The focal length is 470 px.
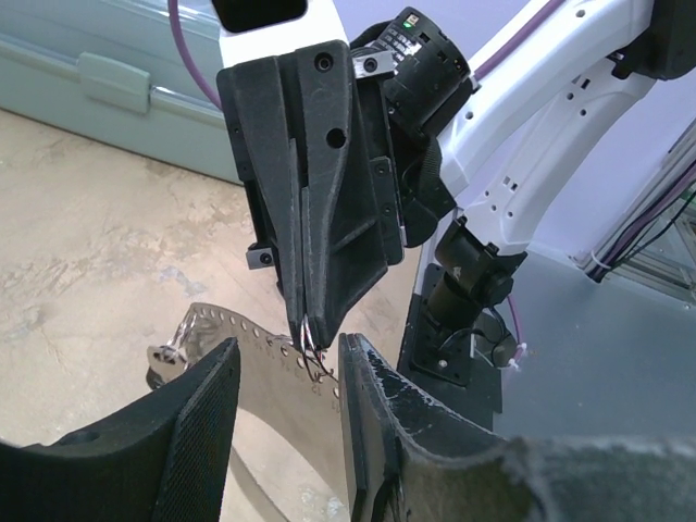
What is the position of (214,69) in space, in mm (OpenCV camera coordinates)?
(-169, -243, 581)

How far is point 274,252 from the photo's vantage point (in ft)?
0.71

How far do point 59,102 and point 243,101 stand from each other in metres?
0.58

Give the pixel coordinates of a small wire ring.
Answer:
(311, 346)

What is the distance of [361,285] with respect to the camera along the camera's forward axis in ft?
0.62

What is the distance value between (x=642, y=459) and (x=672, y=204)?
835 mm

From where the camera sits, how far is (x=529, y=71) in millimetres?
324

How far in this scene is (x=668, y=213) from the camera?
73.4 cm

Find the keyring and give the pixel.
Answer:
(260, 346)

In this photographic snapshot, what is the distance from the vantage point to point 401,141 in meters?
0.30

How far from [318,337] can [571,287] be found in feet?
2.37

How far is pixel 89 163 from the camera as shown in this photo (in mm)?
623

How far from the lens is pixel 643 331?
74.0cm

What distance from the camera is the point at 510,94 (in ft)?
1.07

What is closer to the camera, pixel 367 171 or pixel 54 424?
pixel 367 171

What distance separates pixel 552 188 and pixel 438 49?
0.24 meters

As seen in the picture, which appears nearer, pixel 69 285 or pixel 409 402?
pixel 409 402

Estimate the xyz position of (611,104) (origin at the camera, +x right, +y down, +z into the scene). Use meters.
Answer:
(0.214, -0.127, 0.391)

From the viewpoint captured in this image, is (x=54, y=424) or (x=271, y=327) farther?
(x=271, y=327)
